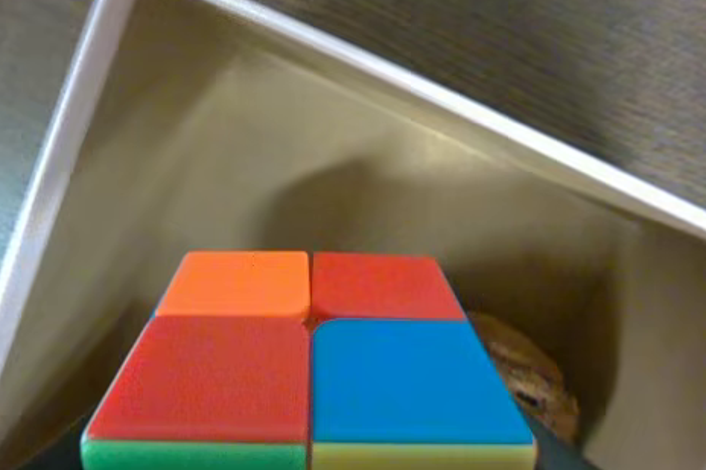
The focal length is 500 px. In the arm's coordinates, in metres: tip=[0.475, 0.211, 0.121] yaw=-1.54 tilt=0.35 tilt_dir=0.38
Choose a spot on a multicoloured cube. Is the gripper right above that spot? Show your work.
Multicoloured cube: at (312, 362)
Going straight down, the gripper lands at: (345, 250)
Error right in the picture ≈ 0.003 m
Error up in the picture ≈ 0.015 m (measured in the arm's xy plane; from this camera angle, the point appears below the landing spot)
Picture right, in the arm's axes = (cos(yaw), sin(yaw)) = (cos(-1.54), sin(-1.54)) = (0.031, -1.000)
Picture up, in the arm's axes = (-sin(yaw), cos(yaw)) = (1.000, 0.031)
Move = error right * picture right + error up * picture up = 0.003 * (0.031, -1.000) + 0.015 * (1.000, 0.031) = (0.015, -0.003) m
Goal = tip + move = (0.475, 0.211) + (0.015, -0.003) = (0.490, 0.208) m
Length of the move = sqrt(0.015^2 + (-0.003)^2) = 0.015 m
Lined up (within 0.02 m)? 0.015 < 0.02, so yes
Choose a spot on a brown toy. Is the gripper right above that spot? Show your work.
Brown toy: at (530, 376)
Going straight down, the gripper lands at: (345, 250)
Error right in the picture ≈ 0.063 m
Error up in the picture ≈ -0.028 m
Picture right, in the arm's axes = (cos(yaw), sin(yaw)) = (cos(-1.54), sin(-1.54)) = (0.031, -1.000)
Picture up, in the arm's axes = (-sin(yaw), cos(yaw)) = (1.000, 0.031)
Move = error right * picture right + error up * picture up = 0.063 * (0.031, -1.000) + (-0.028) * (1.000, 0.031) = (-0.026, -0.064) m
Goal = tip + move = (0.475, 0.211) + (-0.026, -0.064) = (0.449, 0.147) m
Length of the move = sqrt((-0.026)^2 + (-0.064)^2) = 0.069 m
Lined up (within 0.02 m)? 0.069 >= 0.02, so no
